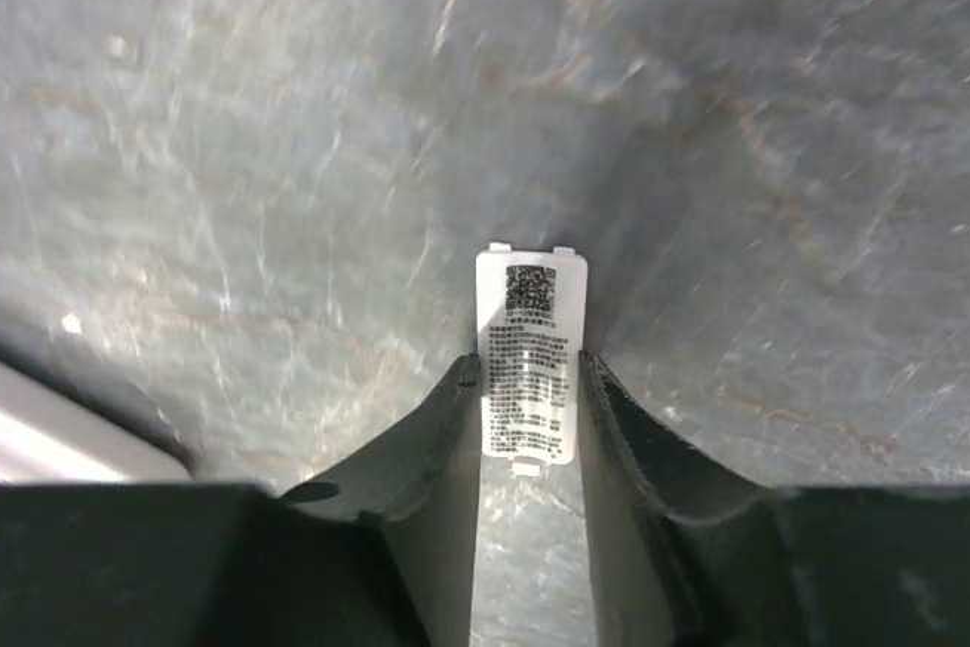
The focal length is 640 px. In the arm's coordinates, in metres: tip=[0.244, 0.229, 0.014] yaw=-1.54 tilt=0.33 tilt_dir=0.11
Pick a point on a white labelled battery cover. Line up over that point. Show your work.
White labelled battery cover: at (530, 356)
Going straight down, the gripper lands at: (531, 359)
Gap right in the image ≈ 0.000 m
Gap up in the image ≈ 0.000 m
Image right, in the arm's axes = (cos(yaw), sin(yaw)) = (cos(-1.54), sin(-1.54)) = (0.031, -1.000)
Image up, in the arm's axes = (-sin(yaw), cos(yaw)) = (1.000, 0.031)
Move = gap right * image right + gap up * image up = 0.000 * (0.031, -1.000) + 0.000 * (1.000, 0.031) = (0.000, 0.000) m
Goal = tip + move = (0.244, 0.229) + (0.000, 0.000) = (0.244, 0.229) m
Length of the move = sqrt(0.000^2 + 0.000^2) = 0.000 m
Already lined up (within 0.02 m)? 0.000 < 0.02, so yes
